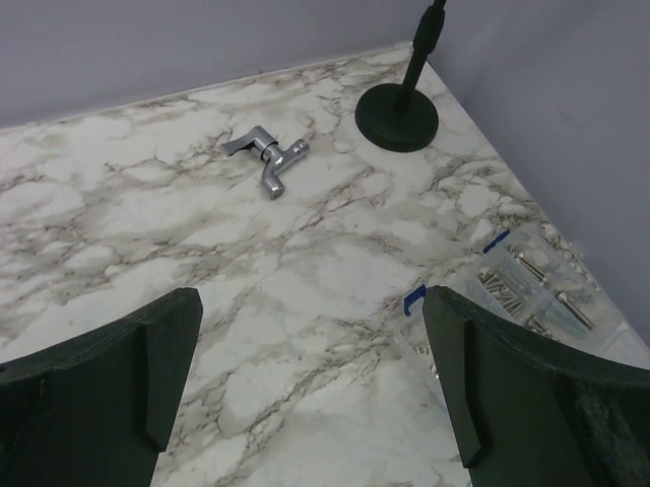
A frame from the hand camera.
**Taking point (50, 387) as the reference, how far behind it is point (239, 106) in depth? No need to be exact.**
Around 0.44 m deeper.

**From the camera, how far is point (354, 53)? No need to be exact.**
Looks like 0.58 m.

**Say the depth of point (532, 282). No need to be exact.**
Point (532, 282) sits about 0.43 m away.

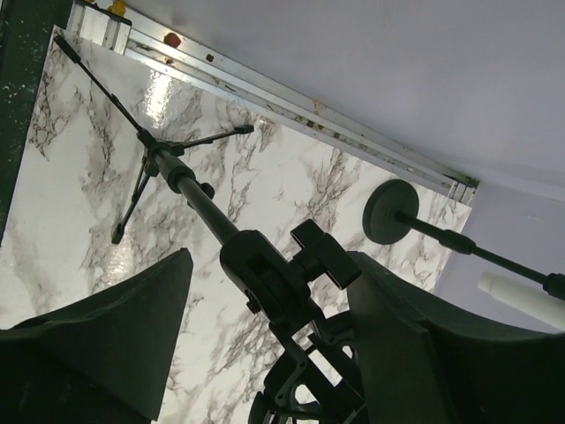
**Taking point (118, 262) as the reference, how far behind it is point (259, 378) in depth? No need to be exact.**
Around 0.17 m deeper.

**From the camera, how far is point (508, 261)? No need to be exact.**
Looks like 0.40 m.

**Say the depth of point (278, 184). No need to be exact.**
Point (278, 184) sits about 0.45 m away.

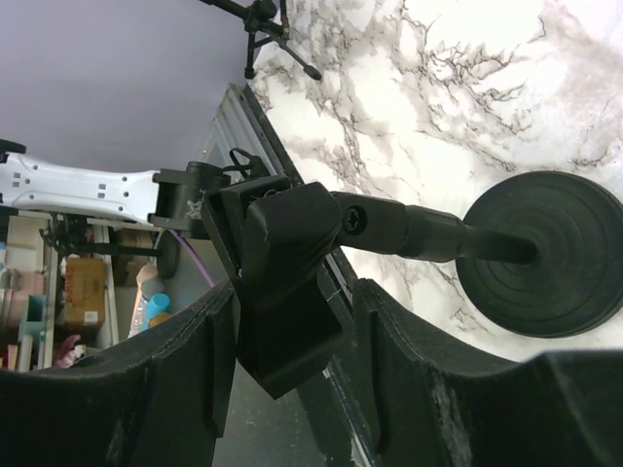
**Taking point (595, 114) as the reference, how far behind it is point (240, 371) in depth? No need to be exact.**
Around 0.31 m deeper.

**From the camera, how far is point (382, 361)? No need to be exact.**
Looks like 0.09 m.

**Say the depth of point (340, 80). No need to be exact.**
Point (340, 80) sits about 0.44 m away.

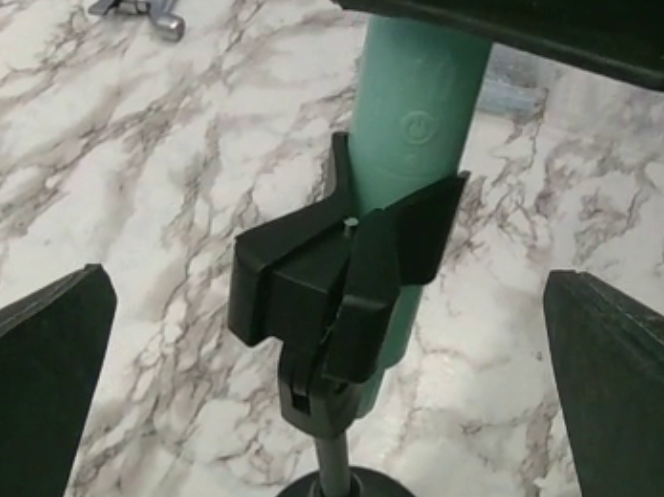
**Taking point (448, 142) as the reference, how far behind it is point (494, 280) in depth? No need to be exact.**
Around 0.33 m deeper.

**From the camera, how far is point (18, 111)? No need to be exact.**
Looks like 0.64 m.

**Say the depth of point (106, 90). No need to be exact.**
Point (106, 90) sits about 0.65 m away.

